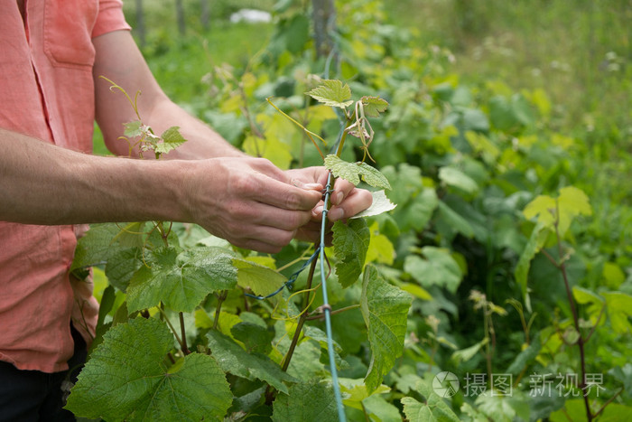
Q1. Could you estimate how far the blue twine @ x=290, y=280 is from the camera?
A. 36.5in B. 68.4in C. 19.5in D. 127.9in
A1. A

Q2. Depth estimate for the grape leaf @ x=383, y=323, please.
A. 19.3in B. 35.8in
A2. B

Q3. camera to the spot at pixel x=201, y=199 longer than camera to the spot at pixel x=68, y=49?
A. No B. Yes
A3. A

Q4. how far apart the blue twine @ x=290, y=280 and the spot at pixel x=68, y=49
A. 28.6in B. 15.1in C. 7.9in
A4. B

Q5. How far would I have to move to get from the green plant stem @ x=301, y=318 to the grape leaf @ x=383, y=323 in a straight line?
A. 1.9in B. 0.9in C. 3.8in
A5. C

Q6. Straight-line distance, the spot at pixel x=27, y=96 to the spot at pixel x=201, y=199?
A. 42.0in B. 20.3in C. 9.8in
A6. C

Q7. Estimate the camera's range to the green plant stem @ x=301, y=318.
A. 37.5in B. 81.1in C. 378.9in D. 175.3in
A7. A

